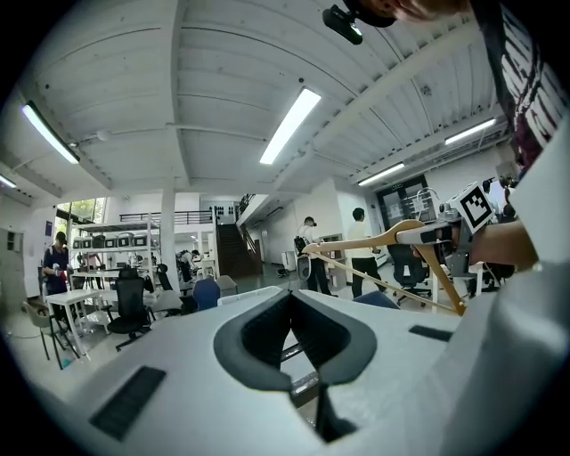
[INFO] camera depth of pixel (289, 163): 2.61 m
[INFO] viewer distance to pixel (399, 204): 3.86 m
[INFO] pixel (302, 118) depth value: 1.15 m
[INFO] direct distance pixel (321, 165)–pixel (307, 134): 1.07 m
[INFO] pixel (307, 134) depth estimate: 1.85 m
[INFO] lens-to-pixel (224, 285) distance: 2.20 m
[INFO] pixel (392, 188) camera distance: 3.62 m
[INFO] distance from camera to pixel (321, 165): 2.82 m
